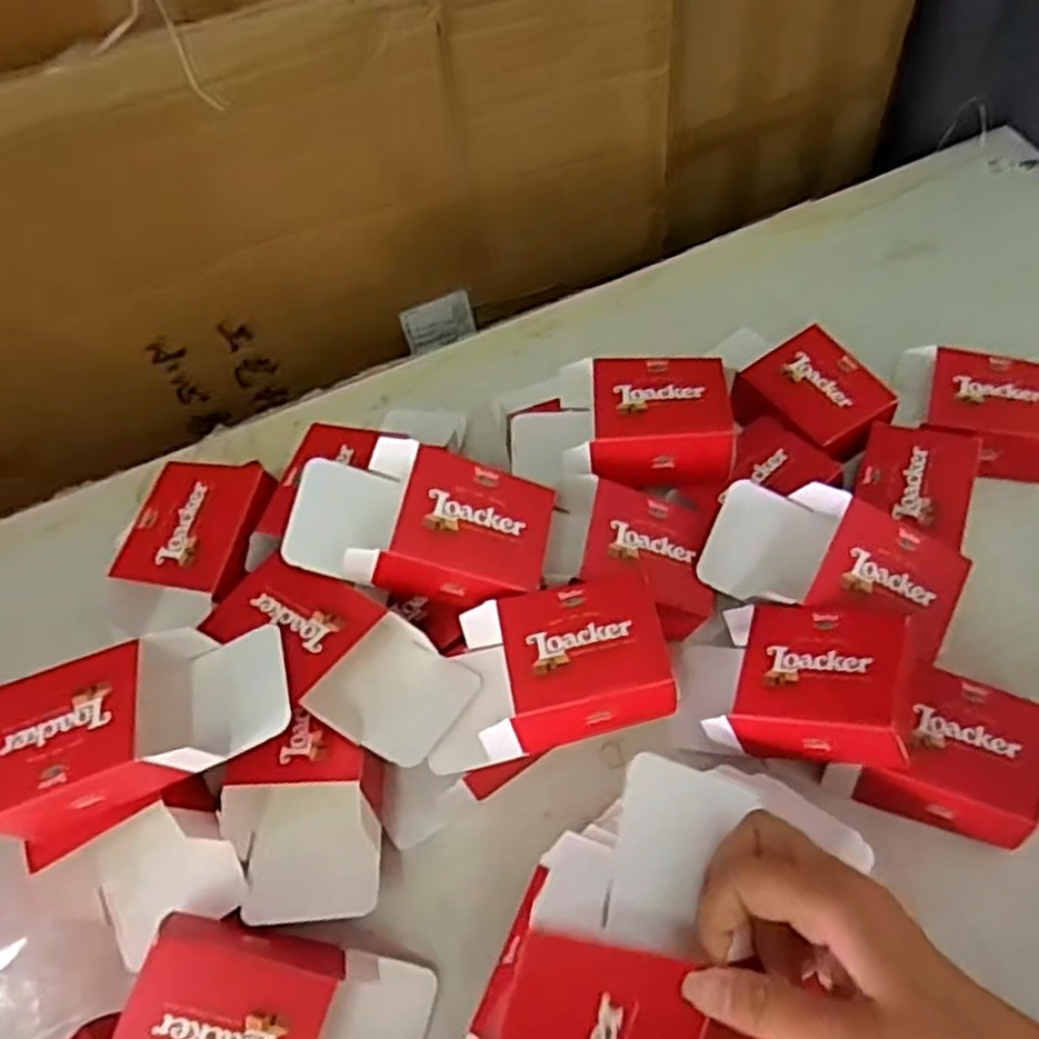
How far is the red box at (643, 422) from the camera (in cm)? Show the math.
Edges: (569, 462), (734, 461)
True size ≈ 12.4 cm
Size in the image = √((734 − 569)² + (462 − 461)²) = 165 px
Focal length ≈ 860 px
Depth = focal length × true size / size in the image = 860 × 12.4 / 165 = 64.6 cm
